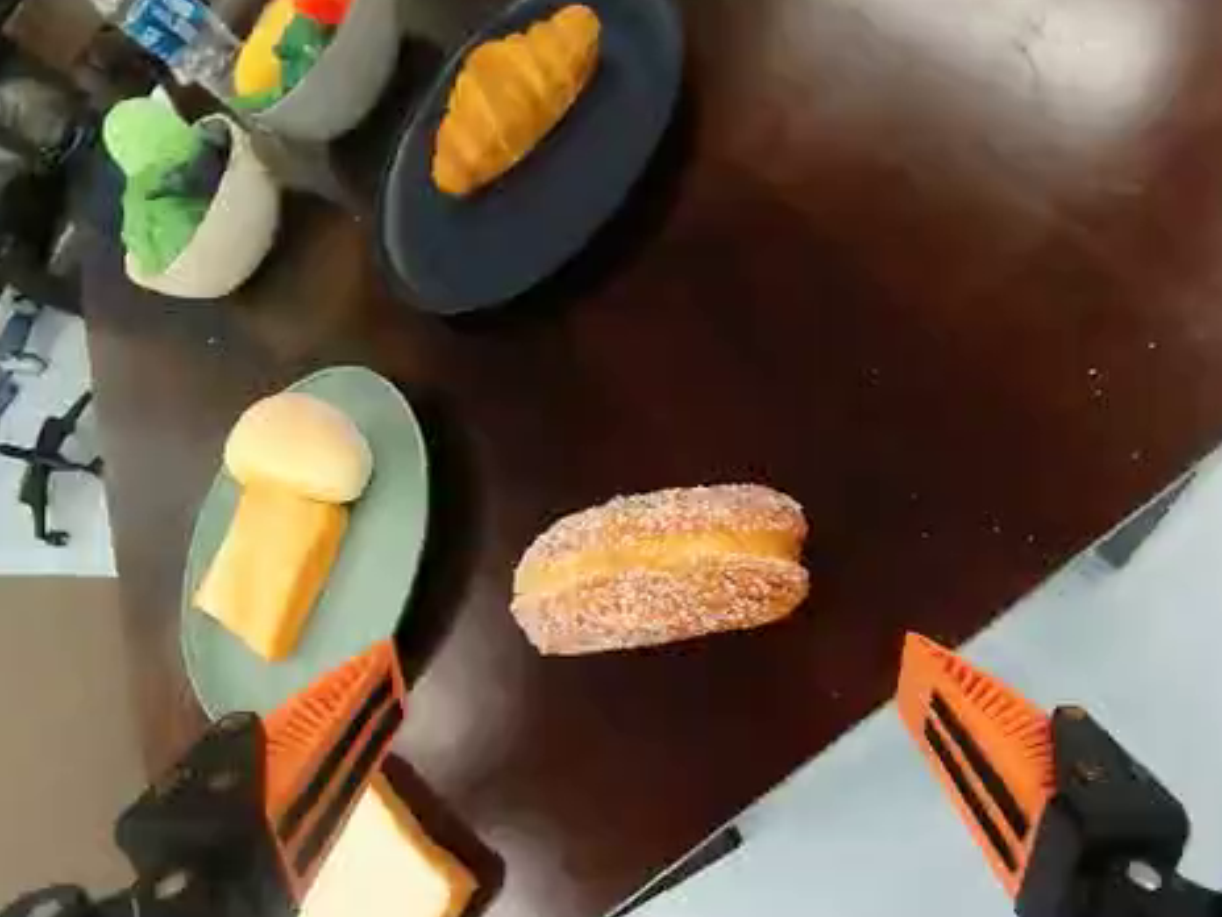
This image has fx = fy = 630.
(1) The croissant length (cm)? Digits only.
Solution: 13.6
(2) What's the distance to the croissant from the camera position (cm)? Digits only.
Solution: 38.3
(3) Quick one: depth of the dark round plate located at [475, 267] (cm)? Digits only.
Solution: 40.4
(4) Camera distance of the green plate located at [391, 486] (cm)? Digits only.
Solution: 39.3
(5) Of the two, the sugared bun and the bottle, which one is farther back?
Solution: bottle
